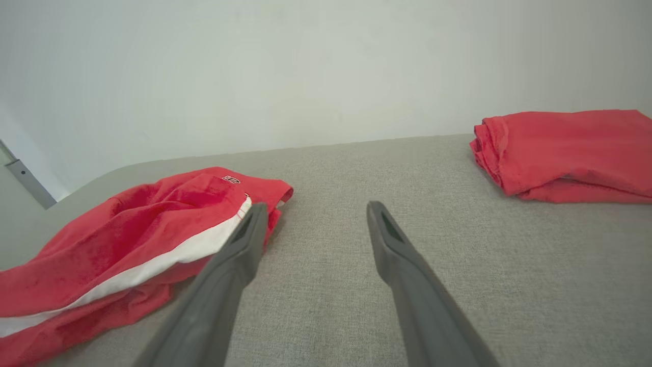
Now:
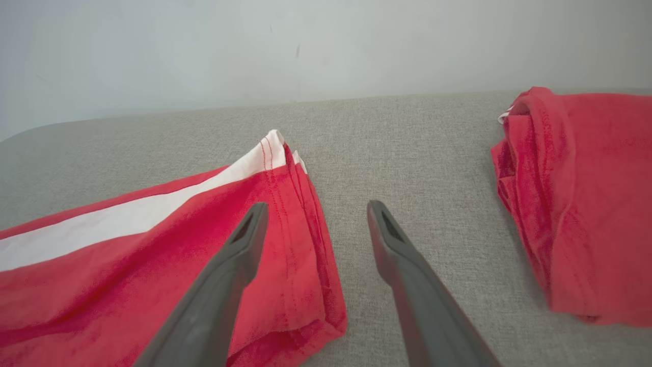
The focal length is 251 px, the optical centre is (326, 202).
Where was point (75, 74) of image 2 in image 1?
[175, 120]
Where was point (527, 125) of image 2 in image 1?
[485, 128]
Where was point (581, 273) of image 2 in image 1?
[515, 172]
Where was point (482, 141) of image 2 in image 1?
[467, 147]
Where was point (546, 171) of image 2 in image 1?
[497, 143]
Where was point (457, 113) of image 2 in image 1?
[451, 138]
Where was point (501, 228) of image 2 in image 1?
[480, 175]
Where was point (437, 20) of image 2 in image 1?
[434, 97]
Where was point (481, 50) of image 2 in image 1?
[464, 116]
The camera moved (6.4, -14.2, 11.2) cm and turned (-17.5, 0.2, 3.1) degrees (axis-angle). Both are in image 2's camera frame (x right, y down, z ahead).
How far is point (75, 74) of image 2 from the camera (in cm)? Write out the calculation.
In image 1: (175, 120)
Lens distortion: too large to triangulate
Depth ~ 47.3 cm
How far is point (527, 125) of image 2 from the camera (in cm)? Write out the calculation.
In image 1: (485, 128)
Lens distortion: small
Corrected for the turn = (485, 128) rotated by (17.5, -0.2, -3.1) degrees = (502, 23)
Disparity in y = 23 - 125 = -102 px
Pixels from centre = 23 - 202 = -179 px
Depth = (focal length * move down - pixels from centre * move ahead) / disparity = (251 * (-14.2) - (-179) * 11.2) / (-102) = (-3564.2 - (-2004.8)) / (-102) = -1559.4 / (-102) = 15.3 cm
